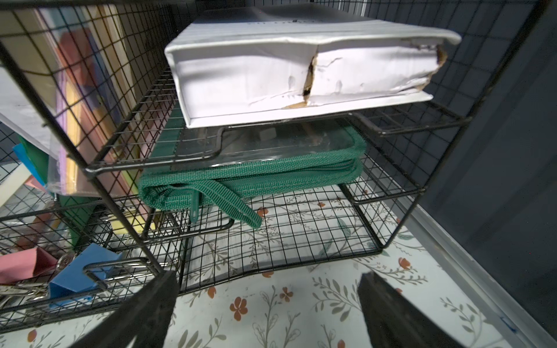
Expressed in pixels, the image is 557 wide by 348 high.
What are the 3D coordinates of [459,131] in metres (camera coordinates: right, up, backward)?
(0.128, 0.024, -0.131)

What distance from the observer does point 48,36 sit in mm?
112

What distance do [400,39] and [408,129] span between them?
0.05 metres

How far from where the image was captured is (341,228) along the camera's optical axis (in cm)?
23.7

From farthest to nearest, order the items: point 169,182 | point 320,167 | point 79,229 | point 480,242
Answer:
point 480,242
point 79,229
point 320,167
point 169,182

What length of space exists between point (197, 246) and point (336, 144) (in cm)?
17.9

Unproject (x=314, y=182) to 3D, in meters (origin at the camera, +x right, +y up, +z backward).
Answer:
(0.036, -0.009, -0.156)

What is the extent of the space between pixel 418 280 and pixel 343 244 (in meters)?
0.07

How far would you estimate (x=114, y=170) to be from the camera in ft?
0.31

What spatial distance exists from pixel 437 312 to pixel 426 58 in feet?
0.66

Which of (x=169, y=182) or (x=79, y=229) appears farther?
(x=79, y=229)

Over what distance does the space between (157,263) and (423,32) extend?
0.742ft

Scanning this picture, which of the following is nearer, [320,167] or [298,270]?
[320,167]

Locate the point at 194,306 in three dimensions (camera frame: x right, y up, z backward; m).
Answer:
(-0.070, -0.118, -0.181)

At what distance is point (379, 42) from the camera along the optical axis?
0.376 ft

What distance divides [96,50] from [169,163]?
0.12 m

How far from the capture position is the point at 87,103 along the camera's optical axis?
5.13 inches

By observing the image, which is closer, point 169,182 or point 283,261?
point 169,182

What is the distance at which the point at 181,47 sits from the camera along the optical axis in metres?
0.10

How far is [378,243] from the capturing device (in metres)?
0.22

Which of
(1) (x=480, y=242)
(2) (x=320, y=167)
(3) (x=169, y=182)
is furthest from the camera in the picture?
(1) (x=480, y=242)

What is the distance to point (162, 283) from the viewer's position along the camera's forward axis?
8.4cm

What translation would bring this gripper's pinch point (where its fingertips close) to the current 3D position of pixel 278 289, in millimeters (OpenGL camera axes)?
(8, -59, -96)

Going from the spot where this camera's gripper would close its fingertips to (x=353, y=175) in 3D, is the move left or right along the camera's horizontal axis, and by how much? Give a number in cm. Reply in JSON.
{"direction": "right", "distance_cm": 7.0}

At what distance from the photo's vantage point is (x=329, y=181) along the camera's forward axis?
159 millimetres

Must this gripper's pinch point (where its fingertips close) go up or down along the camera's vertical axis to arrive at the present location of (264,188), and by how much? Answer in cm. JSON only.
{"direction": "up", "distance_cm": 3.8}

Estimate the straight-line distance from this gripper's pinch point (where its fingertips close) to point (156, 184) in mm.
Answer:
92
